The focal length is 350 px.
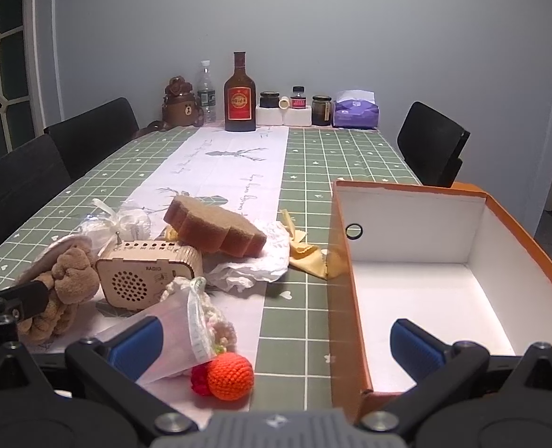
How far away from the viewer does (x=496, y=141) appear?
3.927 feet

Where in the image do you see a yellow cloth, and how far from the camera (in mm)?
(307, 252), 469 mm

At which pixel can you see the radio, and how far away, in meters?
(147,273), 0.353 meters

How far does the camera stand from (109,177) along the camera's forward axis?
0.754m

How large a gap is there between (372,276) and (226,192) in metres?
0.340

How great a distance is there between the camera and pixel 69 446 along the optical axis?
0.043 meters

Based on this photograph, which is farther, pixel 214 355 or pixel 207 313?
pixel 207 313

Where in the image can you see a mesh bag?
(183, 329)

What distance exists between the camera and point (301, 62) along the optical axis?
3.695ft

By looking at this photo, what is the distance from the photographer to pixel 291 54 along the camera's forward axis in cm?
111.5

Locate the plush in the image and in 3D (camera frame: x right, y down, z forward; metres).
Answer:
(62, 293), at (-0.215, 0.067, 0.302)

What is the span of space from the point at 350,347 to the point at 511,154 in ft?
4.643

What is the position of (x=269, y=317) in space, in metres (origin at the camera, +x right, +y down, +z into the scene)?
(-0.007, 0.103, 0.380)

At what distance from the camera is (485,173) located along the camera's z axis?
1268 mm

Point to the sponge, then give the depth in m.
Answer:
[212,227], 0.371 m

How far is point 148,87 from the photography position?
3.887ft

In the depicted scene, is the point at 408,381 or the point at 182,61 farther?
the point at 182,61

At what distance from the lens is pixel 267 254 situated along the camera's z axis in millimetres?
451

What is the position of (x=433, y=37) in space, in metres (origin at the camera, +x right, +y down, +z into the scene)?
(0.558, -0.671, 1.040)

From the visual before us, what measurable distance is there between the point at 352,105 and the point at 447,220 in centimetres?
79.5

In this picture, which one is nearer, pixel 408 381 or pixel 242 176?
pixel 408 381

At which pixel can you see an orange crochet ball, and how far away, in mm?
[229,375], 266 mm

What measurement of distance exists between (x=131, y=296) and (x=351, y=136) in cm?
85.6
